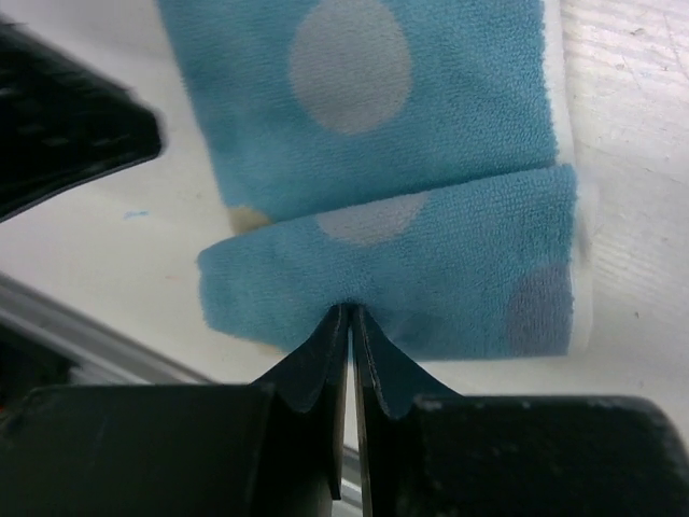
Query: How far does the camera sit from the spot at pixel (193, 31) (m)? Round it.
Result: 0.15 metres or so.
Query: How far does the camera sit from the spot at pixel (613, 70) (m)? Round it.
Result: 0.13 metres or so.
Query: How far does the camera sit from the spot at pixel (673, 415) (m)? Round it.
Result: 0.17 metres or so.
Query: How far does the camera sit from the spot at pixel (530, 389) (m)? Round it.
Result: 0.18 metres or so.
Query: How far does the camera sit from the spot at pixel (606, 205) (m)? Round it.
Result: 0.15 metres or so.
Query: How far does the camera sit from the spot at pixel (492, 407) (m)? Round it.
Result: 0.03 metres or so.
